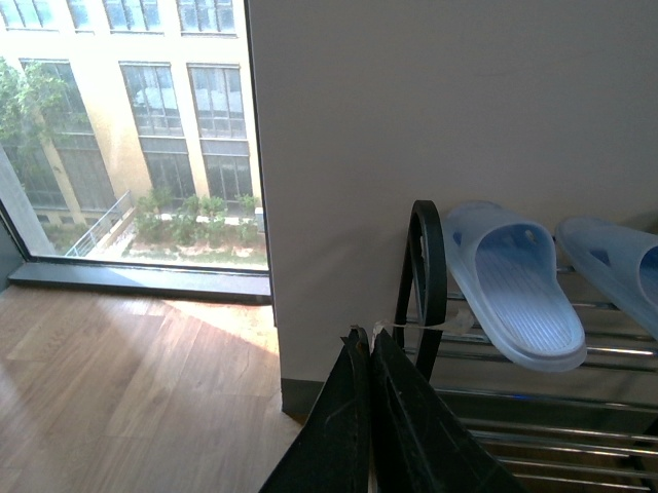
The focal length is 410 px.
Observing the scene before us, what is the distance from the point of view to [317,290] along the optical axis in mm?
617

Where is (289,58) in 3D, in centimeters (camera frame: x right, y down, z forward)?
(-4.2, -20.7, 43.5)

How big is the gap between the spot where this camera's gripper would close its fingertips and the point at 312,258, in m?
0.485

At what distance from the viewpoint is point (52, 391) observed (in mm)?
901

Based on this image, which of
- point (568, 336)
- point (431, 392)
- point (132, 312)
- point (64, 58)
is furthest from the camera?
point (132, 312)

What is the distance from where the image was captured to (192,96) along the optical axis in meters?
0.848

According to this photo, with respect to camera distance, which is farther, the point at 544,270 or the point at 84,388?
the point at 84,388

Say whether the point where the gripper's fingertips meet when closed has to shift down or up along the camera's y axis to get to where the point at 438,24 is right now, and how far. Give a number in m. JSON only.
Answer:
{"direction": "up", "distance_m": 0.248}

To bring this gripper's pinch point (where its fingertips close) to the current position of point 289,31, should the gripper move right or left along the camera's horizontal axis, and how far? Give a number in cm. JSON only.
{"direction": "left", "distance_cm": 4.9}

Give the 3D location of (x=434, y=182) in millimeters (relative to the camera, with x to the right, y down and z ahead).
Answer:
(130, -86, 504)

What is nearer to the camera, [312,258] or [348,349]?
[348,349]

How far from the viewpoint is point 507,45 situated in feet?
1.350

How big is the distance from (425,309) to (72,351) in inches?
38.12

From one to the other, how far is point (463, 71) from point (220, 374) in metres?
0.787

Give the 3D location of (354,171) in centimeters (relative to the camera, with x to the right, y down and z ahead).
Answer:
(3.1, -10.0, 50.5)

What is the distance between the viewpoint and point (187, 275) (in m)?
1.172

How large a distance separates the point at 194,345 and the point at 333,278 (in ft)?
1.856

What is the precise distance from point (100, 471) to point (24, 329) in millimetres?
548

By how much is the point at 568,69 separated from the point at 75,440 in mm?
1006

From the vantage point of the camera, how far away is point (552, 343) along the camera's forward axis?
0.323 m

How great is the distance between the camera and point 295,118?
474mm

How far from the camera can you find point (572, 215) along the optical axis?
1.701ft

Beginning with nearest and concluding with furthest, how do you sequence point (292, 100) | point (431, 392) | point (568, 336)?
1. point (431, 392)
2. point (568, 336)
3. point (292, 100)

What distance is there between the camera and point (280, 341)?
27.62 inches

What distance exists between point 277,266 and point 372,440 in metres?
0.525

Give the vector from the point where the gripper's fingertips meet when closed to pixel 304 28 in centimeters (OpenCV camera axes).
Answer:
(-3.3, -25.0, 31.5)

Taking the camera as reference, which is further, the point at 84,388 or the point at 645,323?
the point at 84,388
